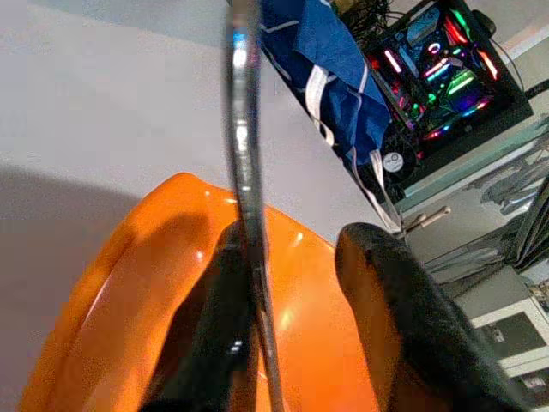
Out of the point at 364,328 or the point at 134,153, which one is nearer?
the point at 364,328

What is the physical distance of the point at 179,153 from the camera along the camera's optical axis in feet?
0.723

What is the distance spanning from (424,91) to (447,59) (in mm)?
106

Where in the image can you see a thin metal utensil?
(244,128)

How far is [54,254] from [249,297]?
0.093 m

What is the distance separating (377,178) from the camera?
734mm

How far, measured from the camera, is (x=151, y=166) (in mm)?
192

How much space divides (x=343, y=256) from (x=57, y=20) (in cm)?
20.5

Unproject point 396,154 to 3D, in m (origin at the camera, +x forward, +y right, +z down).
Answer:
(0.868, 0.306, -0.124)

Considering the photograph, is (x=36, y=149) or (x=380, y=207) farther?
(x=380, y=207)

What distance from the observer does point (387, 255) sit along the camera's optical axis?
7.6 centimetres

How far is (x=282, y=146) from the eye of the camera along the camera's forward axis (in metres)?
0.388

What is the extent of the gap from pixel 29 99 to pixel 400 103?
3.744ft

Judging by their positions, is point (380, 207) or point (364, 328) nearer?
point (364, 328)

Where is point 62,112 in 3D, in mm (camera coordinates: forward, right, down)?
(162, -99, -43)

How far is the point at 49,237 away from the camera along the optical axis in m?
0.126

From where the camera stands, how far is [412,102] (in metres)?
1.113

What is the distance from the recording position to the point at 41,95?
15.7 cm
